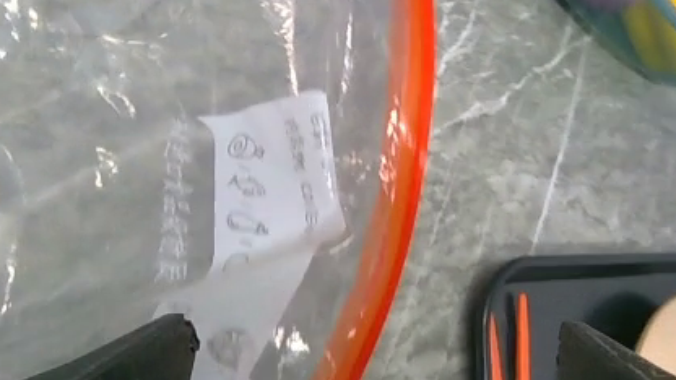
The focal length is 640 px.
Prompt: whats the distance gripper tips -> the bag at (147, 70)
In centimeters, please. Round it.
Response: Approx. 17 cm

